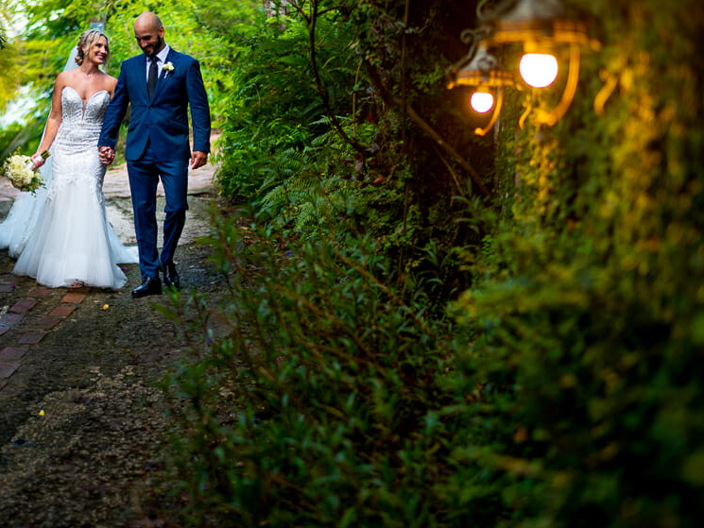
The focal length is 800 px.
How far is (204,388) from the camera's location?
3.56m

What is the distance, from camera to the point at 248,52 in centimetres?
927

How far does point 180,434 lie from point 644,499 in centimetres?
290

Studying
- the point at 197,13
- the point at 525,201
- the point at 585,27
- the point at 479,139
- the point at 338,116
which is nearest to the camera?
the point at 585,27

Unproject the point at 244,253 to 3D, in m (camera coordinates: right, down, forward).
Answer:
(-0.60, -0.06, 4.45)

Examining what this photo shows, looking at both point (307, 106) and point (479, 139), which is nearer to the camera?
point (479, 139)

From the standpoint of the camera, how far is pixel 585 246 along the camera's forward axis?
2.58 m

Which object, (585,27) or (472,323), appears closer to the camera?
(585,27)

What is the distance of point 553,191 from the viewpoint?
3.25 m

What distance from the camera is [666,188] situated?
227 cm

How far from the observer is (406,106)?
5.13m

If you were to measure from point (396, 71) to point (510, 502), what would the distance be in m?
3.45

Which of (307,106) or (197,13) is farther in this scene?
(197,13)

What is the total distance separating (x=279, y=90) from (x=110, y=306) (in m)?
3.55

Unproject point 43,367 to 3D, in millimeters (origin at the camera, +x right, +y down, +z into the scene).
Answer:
(-2153, 727, 5529)

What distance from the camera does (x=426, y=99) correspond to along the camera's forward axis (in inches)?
212

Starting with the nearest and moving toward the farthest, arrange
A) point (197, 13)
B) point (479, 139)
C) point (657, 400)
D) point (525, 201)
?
point (657, 400), point (525, 201), point (479, 139), point (197, 13)

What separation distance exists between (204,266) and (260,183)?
2079 millimetres

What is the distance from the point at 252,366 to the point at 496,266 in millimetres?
1259

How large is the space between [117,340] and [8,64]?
6889 mm

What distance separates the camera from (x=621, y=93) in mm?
2549

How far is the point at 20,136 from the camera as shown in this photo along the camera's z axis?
18.0m

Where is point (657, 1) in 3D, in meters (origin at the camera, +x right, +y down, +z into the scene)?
(0.80, -0.69, 2.16)
